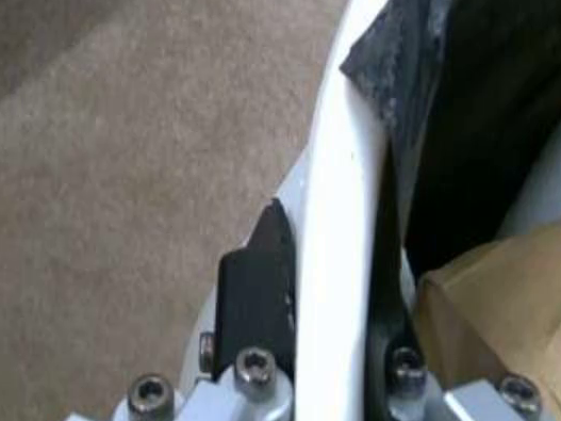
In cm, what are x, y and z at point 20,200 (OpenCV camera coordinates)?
(-24.5, -0.7, 47.5)

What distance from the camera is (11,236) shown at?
45.8 cm

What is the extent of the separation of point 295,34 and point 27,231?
0.37 meters

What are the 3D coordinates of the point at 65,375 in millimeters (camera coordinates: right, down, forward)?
(-181, 104, 420)

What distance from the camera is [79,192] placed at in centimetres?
49.4

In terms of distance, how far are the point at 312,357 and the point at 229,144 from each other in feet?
1.60

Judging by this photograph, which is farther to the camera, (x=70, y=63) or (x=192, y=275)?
(x=70, y=63)

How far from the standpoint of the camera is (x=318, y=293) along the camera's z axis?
0.290 feet

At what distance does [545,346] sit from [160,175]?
44.7 centimetres

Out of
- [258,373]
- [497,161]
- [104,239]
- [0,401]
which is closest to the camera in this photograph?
[258,373]

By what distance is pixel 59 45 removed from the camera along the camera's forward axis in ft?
1.85

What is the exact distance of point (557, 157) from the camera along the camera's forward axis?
0.18 meters

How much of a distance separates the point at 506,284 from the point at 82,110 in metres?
0.49

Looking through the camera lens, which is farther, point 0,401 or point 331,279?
point 0,401

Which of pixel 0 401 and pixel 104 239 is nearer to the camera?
pixel 0 401

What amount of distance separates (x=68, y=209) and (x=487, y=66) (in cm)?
41.4

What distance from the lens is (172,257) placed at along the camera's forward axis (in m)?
0.49

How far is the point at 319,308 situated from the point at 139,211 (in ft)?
1.44

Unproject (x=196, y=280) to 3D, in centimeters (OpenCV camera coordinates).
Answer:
(-8.1, 5.0, 48.8)

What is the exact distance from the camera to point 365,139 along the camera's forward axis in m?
0.10

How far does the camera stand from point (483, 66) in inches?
6.61

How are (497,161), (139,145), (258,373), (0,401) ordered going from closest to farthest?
(258,373), (497,161), (0,401), (139,145)

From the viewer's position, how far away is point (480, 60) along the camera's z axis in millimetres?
166
